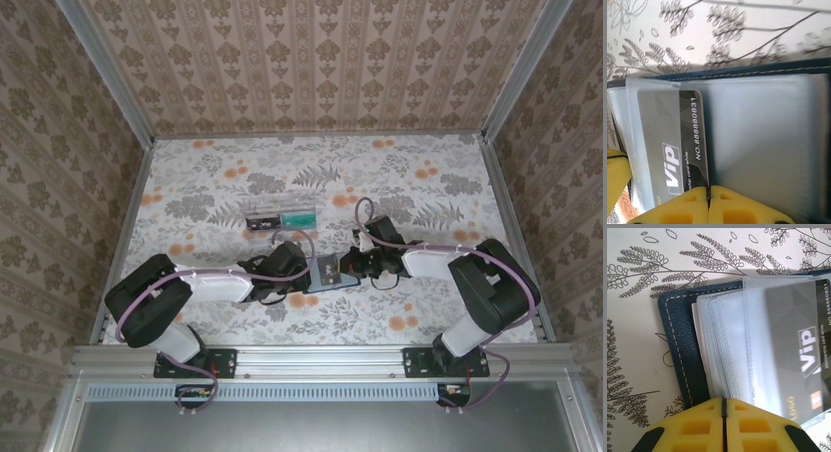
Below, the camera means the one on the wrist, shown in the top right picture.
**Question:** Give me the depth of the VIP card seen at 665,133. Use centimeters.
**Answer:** Depth: 10.4 cm.

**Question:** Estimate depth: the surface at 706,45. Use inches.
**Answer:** Estimated at 3.7 in.

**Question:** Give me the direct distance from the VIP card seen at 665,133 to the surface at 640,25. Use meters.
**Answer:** Looks like 0.068 m.

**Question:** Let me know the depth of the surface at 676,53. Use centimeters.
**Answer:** About 10.8 cm.

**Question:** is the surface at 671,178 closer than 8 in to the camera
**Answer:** Yes

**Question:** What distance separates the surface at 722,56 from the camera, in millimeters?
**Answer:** 90 mm or so.

